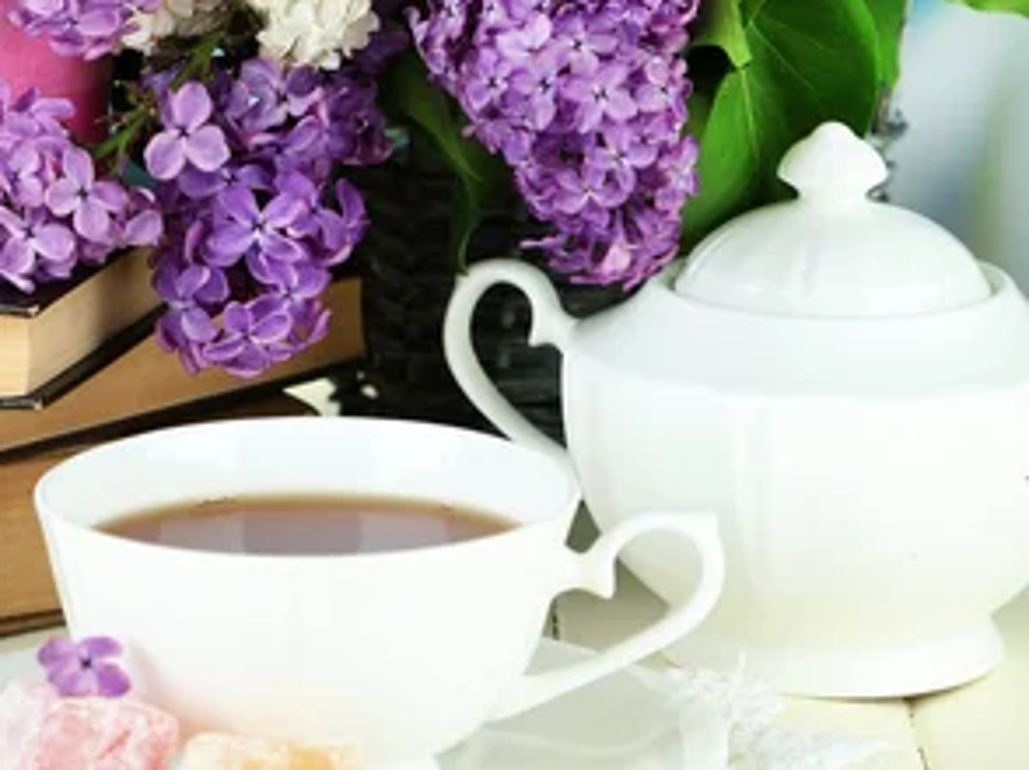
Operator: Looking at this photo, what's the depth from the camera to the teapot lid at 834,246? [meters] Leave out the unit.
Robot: 0.960
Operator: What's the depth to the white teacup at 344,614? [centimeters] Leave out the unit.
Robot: 81.1
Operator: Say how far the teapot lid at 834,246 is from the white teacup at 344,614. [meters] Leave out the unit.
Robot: 0.194
